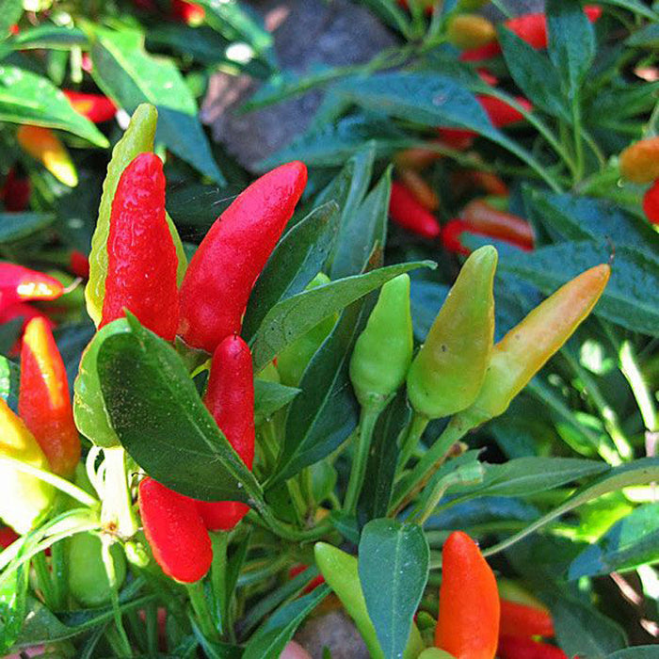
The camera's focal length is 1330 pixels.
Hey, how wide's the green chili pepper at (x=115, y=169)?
12 mm

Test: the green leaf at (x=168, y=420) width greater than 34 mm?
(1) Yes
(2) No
2

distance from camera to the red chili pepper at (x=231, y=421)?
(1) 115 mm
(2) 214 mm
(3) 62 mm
2

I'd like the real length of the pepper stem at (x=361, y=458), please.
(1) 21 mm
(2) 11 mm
1

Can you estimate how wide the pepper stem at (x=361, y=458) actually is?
3 mm

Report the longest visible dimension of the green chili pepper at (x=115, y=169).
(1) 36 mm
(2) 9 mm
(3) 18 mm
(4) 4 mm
1

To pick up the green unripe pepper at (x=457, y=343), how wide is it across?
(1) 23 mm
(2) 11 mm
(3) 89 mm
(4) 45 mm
2

